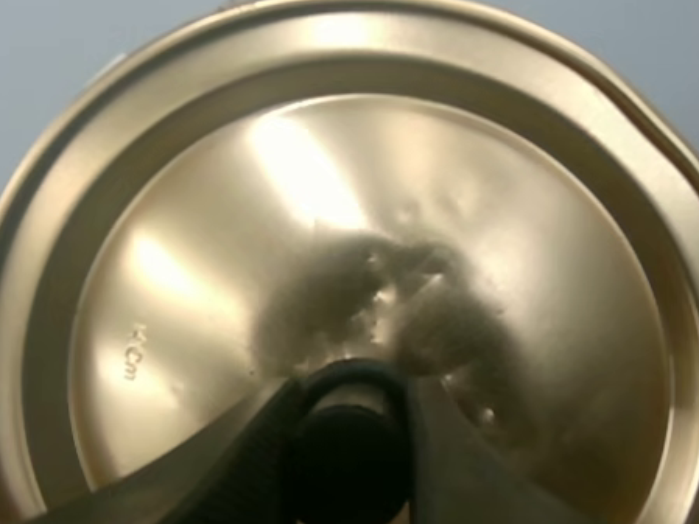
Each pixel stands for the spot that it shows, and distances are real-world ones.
Give me the direct distance from point (581, 3) to point (39, 47). No need to be exact.
around 11 in

How far back from the lens is point (581, 3)? No need to be exact.
around 13 in

Find the distance between point (590, 448) and the camera. No need to be exact.
around 6 in

Determine whether point (39, 47) is positioned at a distance of less than 7.1 in from the camera. Yes or no?
no

